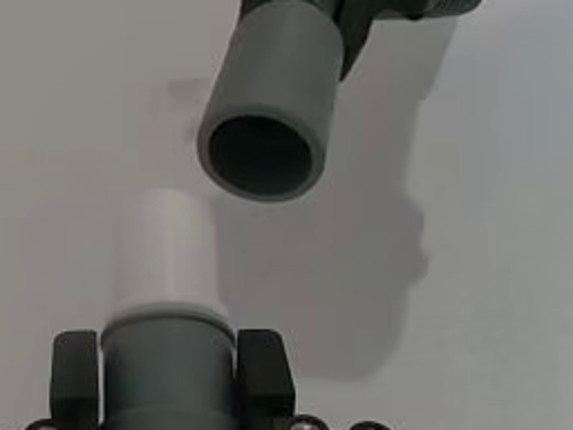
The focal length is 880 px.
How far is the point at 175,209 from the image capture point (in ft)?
0.568

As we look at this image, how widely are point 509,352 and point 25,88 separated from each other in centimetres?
24.4

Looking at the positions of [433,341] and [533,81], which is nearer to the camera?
[433,341]

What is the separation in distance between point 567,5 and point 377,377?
19.5 centimetres

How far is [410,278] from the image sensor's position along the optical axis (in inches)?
12.07

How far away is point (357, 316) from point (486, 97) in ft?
0.377

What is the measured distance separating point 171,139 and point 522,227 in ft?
0.461

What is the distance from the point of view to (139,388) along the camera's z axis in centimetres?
15.2

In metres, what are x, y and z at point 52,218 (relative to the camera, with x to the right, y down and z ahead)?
(-0.092, 0.001, 0.340)

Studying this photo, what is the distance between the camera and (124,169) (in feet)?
1.166

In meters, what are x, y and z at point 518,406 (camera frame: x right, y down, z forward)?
(0.067, 0.057, 0.273)

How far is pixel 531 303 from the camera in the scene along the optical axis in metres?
0.297

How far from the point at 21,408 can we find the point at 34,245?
7.5cm

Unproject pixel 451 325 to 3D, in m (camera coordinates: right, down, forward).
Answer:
(0.051, 0.036, 0.293)

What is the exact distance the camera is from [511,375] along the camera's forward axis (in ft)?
0.919

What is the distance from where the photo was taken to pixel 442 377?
28.1cm

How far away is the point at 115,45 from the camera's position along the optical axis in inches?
16.39

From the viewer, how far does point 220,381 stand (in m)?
0.156

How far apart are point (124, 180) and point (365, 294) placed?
111mm
